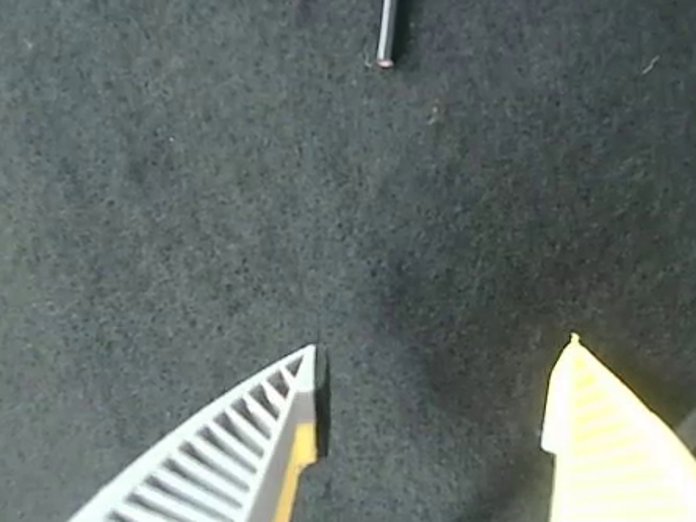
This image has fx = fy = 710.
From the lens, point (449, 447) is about 14 centimetres away.
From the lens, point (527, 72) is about 13 centimetres away.
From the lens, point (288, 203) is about 14 centimetres away.
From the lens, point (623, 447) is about 10 centimetres away.
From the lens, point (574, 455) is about 10 centimetres away.
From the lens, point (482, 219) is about 13 centimetres away.
